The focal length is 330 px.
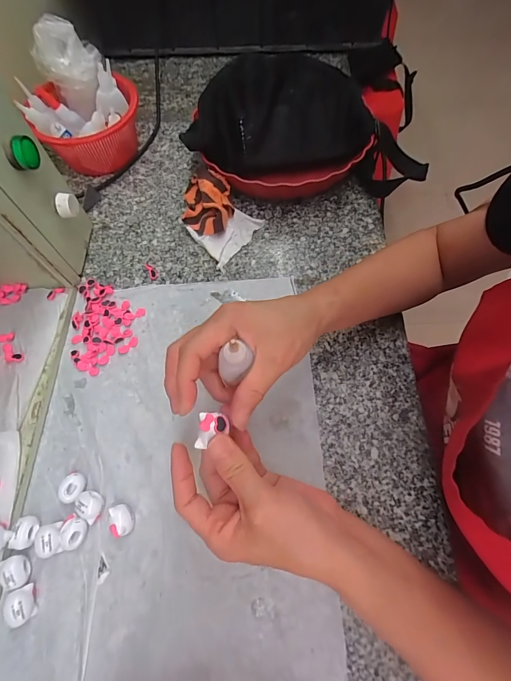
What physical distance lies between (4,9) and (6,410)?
1.07 m

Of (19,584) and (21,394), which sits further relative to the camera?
(21,394)

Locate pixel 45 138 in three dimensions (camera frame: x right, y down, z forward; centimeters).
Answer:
(-26.7, -25.7, 42.6)

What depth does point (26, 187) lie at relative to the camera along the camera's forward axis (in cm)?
32.7

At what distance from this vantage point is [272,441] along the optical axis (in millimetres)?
338

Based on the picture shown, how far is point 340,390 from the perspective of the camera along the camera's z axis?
0.36 meters

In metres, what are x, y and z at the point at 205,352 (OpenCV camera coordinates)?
(-0.034, 0.008, 0.229)

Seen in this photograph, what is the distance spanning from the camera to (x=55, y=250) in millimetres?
373

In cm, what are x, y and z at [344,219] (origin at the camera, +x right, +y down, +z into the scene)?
(12.1, -16.3, 45.3)

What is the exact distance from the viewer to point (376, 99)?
0.95 m

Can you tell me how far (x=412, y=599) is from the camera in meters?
0.21

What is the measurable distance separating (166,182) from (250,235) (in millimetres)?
161

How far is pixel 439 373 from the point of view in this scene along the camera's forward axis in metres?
0.41

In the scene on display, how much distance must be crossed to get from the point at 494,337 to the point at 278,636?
11.28 inches

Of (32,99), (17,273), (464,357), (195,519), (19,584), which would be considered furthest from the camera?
(32,99)

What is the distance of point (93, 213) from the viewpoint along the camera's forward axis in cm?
46.6

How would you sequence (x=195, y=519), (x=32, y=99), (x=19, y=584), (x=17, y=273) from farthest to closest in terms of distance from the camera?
(x=32, y=99)
(x=17, y=273)
(x=19, y=584)
(x=195, y=519)

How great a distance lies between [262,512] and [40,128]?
0.53 meters

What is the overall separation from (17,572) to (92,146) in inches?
18.53

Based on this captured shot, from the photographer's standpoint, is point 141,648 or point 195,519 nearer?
point 195,519

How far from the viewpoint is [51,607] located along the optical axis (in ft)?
0.94

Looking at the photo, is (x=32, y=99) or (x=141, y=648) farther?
(x=32, y=99)

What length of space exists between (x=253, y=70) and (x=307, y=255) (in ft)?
0.77
